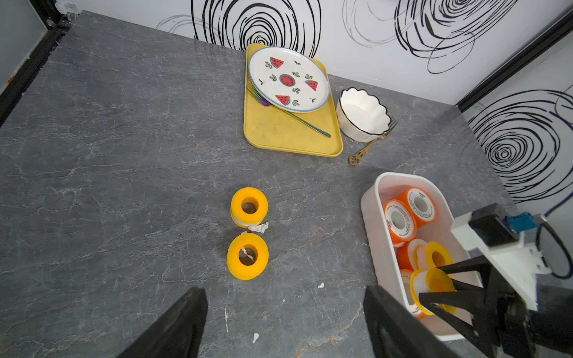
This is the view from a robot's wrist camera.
> I need the depth offset of the spot at pixel (345, 185) relative to the spot at pixel (392, 282), please. (Unit: inches) No need to be exact.
5
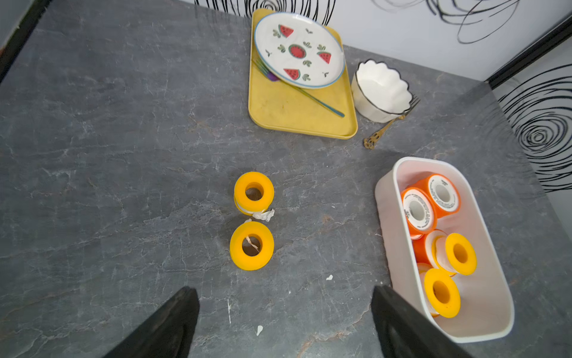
> I need the depth offset of the spot at pixel (387, 145) relative to the spot at pixel (160, 182), please. (Unit: inches) No need to be exact.
6
